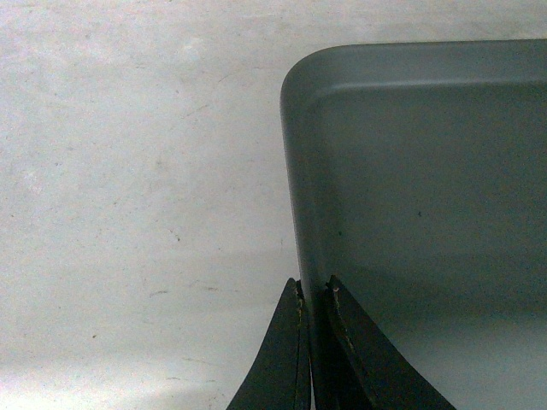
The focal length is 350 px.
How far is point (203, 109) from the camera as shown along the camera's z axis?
159mm

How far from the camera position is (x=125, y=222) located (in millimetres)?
126

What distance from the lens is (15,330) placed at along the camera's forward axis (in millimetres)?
104

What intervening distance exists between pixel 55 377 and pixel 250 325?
0.057 m

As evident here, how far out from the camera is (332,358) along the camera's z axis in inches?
3.46

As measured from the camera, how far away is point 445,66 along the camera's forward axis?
5.99 inches

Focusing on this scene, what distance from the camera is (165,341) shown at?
10.2cm

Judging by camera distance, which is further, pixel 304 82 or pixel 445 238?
pixel 304 82

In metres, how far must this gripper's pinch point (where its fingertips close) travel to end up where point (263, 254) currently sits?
0.022

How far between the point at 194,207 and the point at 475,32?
20.0 cm

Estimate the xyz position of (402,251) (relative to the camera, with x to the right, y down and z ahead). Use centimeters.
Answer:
(4.2, 1.4, 11.6)

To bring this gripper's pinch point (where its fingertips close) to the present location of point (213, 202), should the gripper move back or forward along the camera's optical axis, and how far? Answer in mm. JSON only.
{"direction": "forward", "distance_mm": 30}

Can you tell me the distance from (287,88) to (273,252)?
67mm

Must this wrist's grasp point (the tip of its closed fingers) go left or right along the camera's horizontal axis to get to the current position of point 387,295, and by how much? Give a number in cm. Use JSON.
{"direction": "right", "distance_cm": 2.6}

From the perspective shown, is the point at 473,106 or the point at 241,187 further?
the point at 473,106

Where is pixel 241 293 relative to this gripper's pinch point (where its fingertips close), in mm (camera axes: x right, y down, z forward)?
(-20, 4, 9)

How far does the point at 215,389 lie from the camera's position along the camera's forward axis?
0.311 ft

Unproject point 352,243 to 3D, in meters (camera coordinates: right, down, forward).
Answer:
(0.025, 0.011, 0.117)

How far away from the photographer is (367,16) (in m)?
0.204

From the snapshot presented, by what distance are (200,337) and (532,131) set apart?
0.162 metres

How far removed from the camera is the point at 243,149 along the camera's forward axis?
14.4 centimetres

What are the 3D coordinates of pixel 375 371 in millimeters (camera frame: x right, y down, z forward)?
(19, 31, 65)

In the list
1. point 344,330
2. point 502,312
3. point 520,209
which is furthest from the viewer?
point 520,209

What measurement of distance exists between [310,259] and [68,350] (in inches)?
3.03

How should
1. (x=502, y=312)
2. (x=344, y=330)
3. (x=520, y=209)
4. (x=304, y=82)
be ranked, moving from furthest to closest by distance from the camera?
(x=304, y=82)
(x=520, y=209)
(x=502, y=312)
(x=344, y=330)

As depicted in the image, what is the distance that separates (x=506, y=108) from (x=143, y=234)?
0.551 ft

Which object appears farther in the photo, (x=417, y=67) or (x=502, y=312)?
(x=417, y=67)
